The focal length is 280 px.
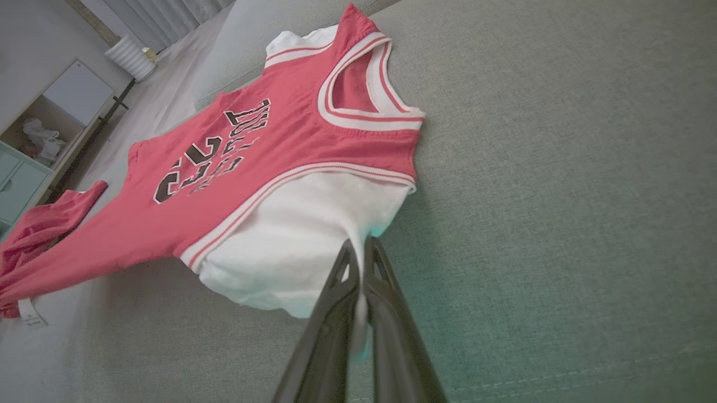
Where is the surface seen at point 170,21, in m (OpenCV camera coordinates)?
(-2.228, -2.396, 3.139)

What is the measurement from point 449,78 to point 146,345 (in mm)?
365

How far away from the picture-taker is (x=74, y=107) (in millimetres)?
2005

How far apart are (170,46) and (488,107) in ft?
14.44

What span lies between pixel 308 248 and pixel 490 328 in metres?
0.11

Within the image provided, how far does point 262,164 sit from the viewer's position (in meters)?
0.23

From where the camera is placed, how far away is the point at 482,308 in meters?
0.16

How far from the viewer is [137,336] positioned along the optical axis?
259mm

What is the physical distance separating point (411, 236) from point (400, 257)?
0.053 feet

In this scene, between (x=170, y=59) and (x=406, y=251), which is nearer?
(x=406, y=251)

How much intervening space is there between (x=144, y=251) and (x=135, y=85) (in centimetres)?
380.4

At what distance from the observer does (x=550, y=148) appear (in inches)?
6.91

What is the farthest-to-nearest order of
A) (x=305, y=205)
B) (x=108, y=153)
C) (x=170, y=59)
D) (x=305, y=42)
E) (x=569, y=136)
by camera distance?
(x=170, y=59), (x=108, y=153), (x=305, y=42), (x=569, y=136), (x=305, y=205)

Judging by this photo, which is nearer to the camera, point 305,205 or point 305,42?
point 305,205

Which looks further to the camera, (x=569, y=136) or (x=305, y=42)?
(x=305, y=42)

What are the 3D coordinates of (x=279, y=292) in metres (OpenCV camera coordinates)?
(-0.041, 0.036, 0.143)

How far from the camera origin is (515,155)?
18.2cm

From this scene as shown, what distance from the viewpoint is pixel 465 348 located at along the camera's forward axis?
0.15 m

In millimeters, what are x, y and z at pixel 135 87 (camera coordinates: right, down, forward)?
(-2382, -1462, 2851)

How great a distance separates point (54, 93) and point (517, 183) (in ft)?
9.99

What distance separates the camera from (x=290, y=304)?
0.467 feet

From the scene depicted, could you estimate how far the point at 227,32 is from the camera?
2.400 ft

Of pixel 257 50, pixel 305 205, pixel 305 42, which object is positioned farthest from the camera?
pixel 257 50
